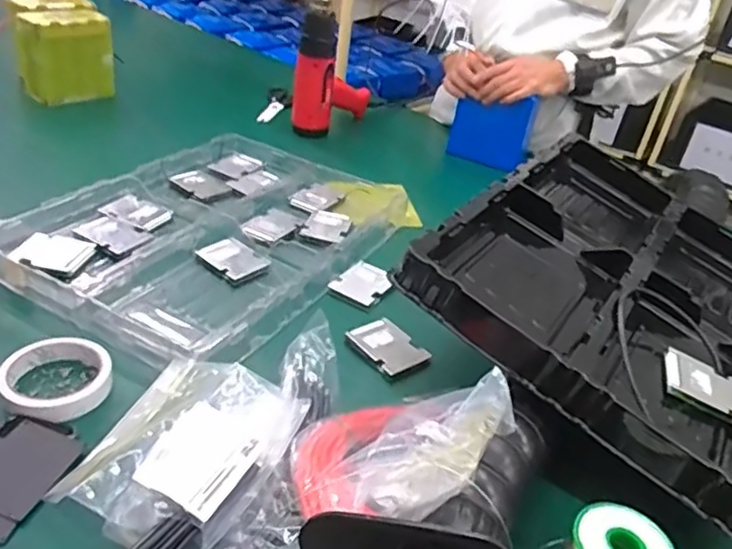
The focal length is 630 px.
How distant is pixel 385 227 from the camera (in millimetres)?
895

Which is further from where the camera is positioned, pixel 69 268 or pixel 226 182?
pixel 226 182

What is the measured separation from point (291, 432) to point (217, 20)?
63.92 inches

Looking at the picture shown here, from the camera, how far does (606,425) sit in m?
0.55

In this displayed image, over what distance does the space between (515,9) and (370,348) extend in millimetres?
771

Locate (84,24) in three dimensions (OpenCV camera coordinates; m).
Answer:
(-0.484, -0.429, 1.090)

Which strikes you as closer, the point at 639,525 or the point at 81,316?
the point at 639,525

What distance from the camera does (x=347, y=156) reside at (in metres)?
1.38

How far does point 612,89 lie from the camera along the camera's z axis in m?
1.11

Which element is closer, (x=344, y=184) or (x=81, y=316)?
(x=81, y=316)

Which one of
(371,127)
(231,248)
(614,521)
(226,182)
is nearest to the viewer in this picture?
(614,521)

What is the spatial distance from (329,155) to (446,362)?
77.1 cm

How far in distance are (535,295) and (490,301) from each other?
64 mm

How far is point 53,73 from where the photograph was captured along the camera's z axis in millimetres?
1097

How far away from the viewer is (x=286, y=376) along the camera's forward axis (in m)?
0.58

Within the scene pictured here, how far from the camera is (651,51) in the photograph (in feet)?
3.59

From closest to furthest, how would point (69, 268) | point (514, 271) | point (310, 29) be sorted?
point (514, 271), point (69, 268), point (310, 29)

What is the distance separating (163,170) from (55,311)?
1.147 ft

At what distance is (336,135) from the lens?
51.50 inches

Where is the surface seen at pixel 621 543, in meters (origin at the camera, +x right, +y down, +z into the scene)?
(0.175, 0.184, 0.433)

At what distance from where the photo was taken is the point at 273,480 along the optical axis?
1.616 feet

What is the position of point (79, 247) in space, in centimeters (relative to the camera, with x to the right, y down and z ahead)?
(-33.4, -3.1, 74.1)

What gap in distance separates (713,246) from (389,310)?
1.431ft
